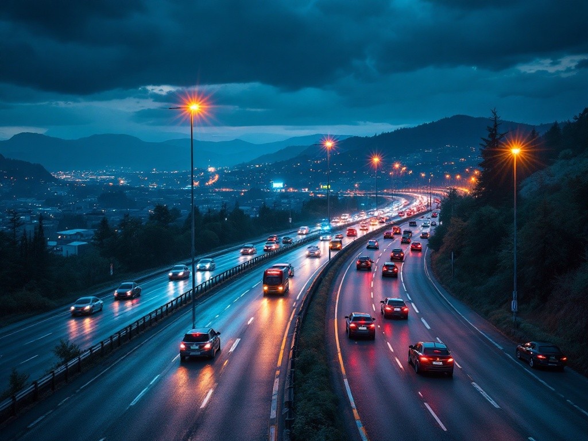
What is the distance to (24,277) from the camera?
188ft

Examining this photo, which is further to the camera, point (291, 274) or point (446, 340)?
point (291, 274)

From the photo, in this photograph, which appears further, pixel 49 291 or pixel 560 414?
pixel 49 291

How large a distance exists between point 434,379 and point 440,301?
22.5 metres

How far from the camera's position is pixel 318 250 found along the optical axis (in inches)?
2975

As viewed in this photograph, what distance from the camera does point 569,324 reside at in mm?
27672

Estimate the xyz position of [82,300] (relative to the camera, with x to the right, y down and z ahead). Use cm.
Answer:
(-1678, 633, 4041)

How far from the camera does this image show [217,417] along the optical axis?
1697 cm

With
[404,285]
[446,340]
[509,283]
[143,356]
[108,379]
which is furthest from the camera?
[404,285]

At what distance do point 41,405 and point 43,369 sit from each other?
705 cm

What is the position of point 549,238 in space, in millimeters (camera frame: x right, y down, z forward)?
(17780, 1217, 35312)

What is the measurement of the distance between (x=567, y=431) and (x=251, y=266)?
159 feet

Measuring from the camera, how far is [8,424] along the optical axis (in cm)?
1683

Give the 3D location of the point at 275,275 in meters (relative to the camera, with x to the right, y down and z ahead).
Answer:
(-1.58, 4.80, 44.44)

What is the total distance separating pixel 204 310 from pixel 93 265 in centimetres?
4423

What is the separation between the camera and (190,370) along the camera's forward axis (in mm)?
23062

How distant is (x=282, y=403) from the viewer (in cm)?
1847

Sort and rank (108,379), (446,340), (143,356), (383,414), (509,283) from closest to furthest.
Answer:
(383,414) → (108,379) → (143,356) → (446,340) → (509,283)

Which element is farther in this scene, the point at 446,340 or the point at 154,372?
the point at 446,340

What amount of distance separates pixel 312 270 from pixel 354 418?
4351 centimetres

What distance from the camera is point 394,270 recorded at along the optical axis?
55125mm

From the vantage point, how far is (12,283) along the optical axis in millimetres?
56781

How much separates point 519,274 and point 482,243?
542 inches
